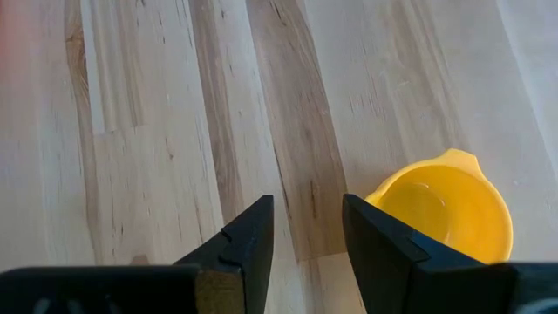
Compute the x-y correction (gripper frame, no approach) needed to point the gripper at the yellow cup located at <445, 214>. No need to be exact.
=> right 95 millimetres, down 44 millimetres
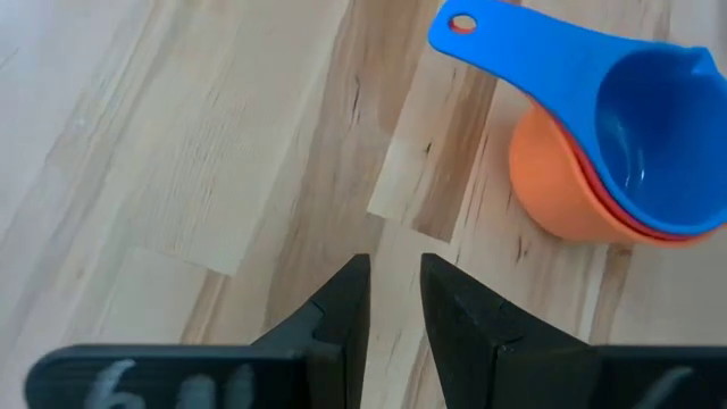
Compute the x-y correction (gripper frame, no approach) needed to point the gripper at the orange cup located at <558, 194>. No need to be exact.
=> right 71 millimetres, up 8 millimetres
